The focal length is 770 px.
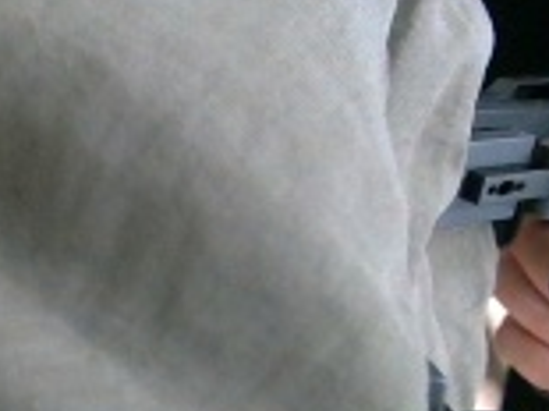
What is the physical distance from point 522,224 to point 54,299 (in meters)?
0.229

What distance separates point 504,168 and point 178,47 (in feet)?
0.546

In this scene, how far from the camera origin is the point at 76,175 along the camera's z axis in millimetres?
63

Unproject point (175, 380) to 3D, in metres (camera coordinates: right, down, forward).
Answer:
(-0.008, 0.014, 0.062)

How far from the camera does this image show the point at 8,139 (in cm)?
6.3

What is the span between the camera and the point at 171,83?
67mm

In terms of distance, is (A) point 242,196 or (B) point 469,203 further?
(B) point 469,203

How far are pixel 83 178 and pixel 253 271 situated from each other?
0.053 ft

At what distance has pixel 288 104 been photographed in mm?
72

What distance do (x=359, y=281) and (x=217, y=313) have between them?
1.3 cm

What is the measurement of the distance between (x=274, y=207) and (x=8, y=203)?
0.074ft

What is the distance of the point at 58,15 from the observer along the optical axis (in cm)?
6.5

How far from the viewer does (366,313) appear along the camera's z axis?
67 mm

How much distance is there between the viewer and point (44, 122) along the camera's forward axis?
0.063 m

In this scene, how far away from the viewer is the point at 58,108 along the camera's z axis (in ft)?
0.208

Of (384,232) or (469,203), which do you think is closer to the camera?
(384,232)

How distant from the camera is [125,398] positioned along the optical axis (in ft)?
0.196

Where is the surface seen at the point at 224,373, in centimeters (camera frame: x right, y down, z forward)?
(-0.4, 1.4, 6.3)

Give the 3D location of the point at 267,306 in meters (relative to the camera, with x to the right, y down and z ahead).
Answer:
(-0.001, 0.008, 0.064)

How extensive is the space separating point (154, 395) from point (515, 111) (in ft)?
0.691
